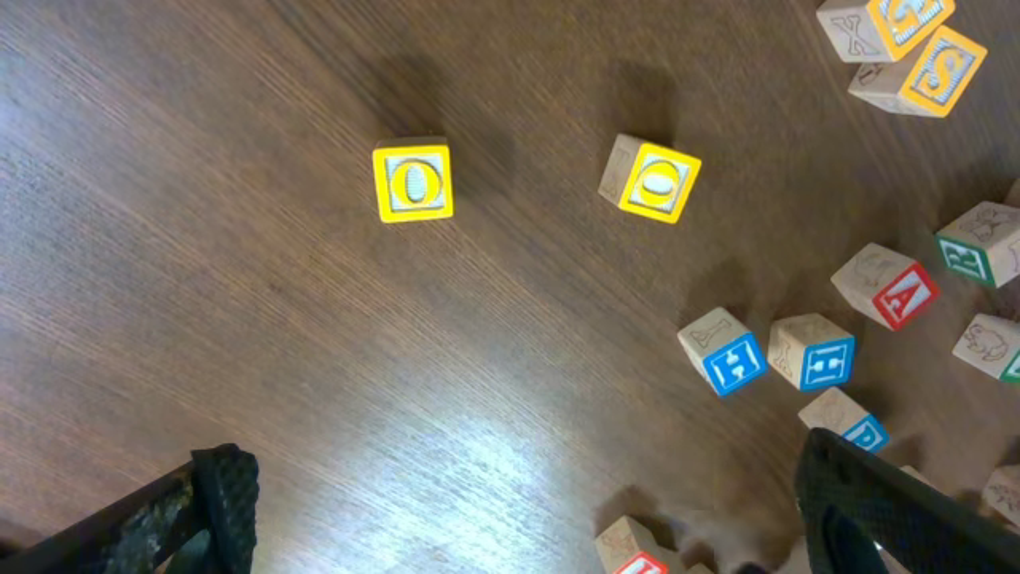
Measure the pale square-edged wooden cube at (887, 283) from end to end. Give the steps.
True size: about 3.6 cm
Opposite edges: (860, 311), (910, 260)
Size in the image = sqrt((910 - 860)^2 + (311 - 260)^2) = 71 px
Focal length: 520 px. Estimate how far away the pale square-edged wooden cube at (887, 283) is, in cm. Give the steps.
Depth = focal length * true size / size in the image = 520 * 3.6 / 71 = 26.4 cm
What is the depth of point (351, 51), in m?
0.215
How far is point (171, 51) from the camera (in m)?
0.205
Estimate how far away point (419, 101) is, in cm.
22.6
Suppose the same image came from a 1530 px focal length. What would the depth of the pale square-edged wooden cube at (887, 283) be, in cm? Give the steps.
Depth = focal length * true size / size in the image = 1530 * 3.6 / 71 = 77.6 cm
